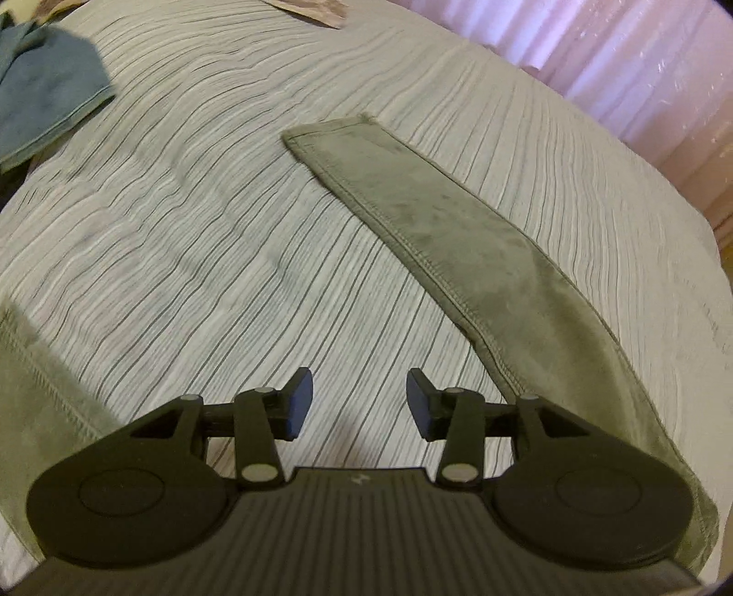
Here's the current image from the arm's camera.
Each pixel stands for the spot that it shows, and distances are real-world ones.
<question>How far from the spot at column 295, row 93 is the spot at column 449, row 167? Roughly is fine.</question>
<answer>about 20cm</answer>
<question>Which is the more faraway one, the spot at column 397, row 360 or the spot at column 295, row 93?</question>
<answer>the spot at column 295, row 93</answer>
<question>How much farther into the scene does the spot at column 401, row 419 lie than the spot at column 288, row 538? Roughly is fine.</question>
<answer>about 18cm</answer>
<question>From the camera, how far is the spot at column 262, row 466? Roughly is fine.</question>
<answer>about 6cm</answer>
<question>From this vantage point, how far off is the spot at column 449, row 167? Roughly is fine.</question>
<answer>about 37cm</answer>
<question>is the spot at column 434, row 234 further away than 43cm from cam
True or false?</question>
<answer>false</answer>
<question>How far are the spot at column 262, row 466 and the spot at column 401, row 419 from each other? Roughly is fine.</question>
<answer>about 18cm</answer>
